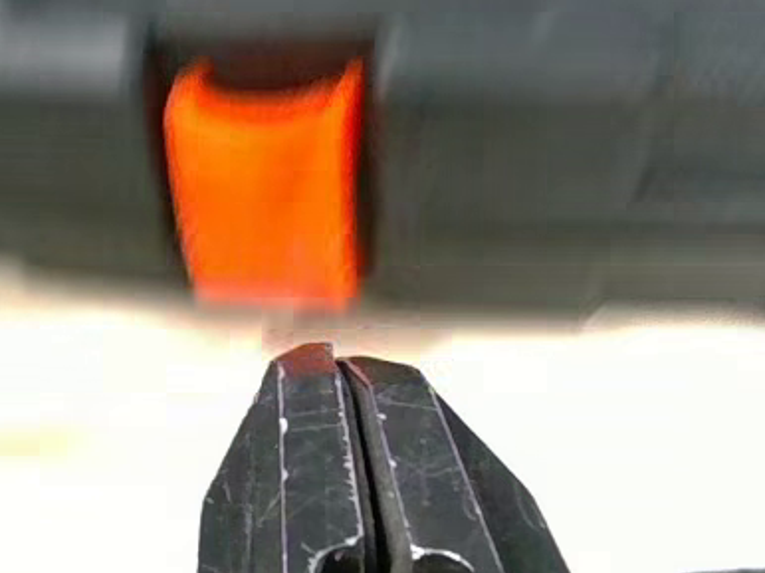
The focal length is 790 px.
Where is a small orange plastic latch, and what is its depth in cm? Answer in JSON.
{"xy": [264, 163], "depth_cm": 12.0}
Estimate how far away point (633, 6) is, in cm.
10.7
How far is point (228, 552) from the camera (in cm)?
6.3
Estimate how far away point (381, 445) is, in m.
0.071
